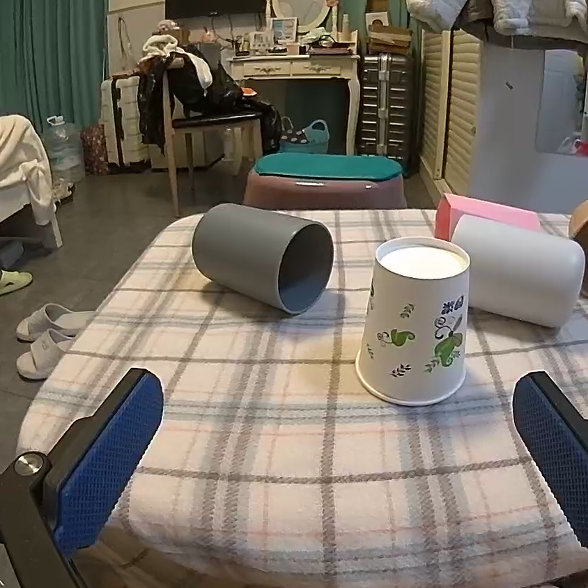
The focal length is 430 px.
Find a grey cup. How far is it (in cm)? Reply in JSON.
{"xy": [266, 256], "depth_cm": 30.0}
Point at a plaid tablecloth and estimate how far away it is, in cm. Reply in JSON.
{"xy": [283, 443], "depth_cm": 21.4}
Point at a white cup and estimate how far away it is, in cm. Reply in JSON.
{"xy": [518, 270], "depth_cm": 28.7}
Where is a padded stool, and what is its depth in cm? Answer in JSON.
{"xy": [325, 183], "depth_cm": 81.6}
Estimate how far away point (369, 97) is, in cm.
230.8
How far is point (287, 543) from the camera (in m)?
0.16
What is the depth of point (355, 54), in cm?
226.8
